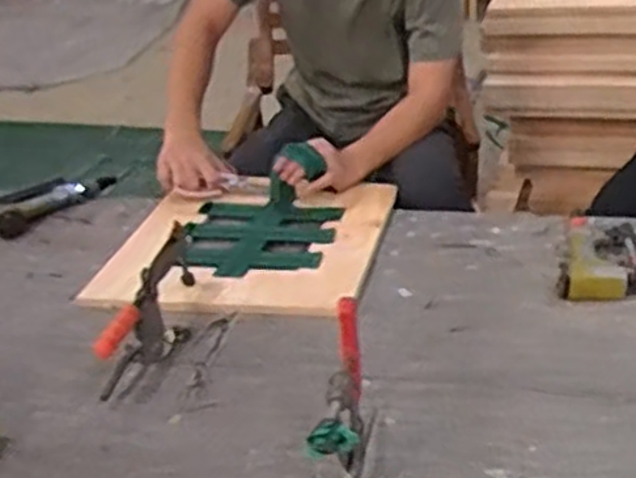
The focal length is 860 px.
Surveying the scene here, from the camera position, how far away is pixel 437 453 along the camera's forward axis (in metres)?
0.943

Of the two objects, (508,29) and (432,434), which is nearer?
(432,434)

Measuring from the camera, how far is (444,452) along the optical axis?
93.5 cm

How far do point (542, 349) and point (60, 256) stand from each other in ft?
2.558

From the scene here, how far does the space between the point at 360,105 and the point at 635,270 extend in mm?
763

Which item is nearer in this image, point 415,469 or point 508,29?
point 415,469

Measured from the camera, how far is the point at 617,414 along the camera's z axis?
0.964 metres

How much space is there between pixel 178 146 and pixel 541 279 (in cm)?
68.0

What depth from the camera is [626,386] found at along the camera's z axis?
39.64 inches

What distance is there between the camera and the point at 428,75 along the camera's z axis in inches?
62.71

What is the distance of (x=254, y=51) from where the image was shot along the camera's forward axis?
2108 mm

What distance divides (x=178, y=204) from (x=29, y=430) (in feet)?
1.817

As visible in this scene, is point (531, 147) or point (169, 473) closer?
point (169, 473)

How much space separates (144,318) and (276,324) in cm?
18.1

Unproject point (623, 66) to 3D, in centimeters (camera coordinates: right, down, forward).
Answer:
(74.3, -41.5, 209.7)

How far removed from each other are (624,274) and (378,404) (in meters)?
0.437

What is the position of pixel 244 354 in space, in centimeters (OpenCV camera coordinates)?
(-9.8, 15.6, 115.8)

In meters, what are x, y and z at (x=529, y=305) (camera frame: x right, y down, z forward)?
(0.296, 0.093, 1.179)

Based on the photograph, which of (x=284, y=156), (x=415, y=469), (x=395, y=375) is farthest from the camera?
(x=284, y=156)

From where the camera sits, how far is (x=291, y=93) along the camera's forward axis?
1.898m

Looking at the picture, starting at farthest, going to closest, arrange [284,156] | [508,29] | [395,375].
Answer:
[508,29], [284,156], [395,375]

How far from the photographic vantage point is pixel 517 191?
96.29 inches

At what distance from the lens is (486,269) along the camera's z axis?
1.291 m
